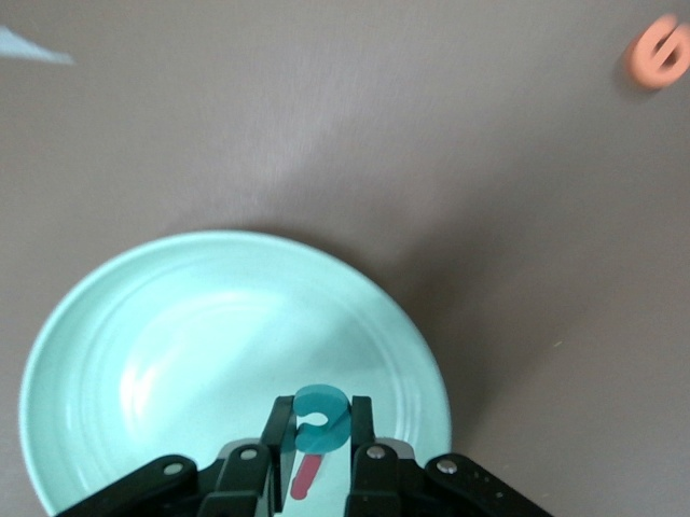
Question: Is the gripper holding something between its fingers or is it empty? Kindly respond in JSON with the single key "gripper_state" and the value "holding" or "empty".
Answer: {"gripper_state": "holding"}

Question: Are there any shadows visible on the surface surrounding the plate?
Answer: Yes, a soft, dark shadow falls on the surface above and to the right of the plate.

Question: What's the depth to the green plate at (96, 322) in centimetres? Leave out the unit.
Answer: 19.6

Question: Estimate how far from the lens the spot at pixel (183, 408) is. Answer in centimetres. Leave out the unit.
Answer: 21.1

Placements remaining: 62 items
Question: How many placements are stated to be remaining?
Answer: 62 items

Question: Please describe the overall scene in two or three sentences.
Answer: A black two-fingered gripper is positioned over a pale turquoise plate resting on a plain grey-brown surface, with a teal S-shaped piece between its fingertips. A small red, elongated object is visible just below that piece. An orange piece with a curved shape lies near the upper right corner, and part of a pale blue item appears at the upper left edge.

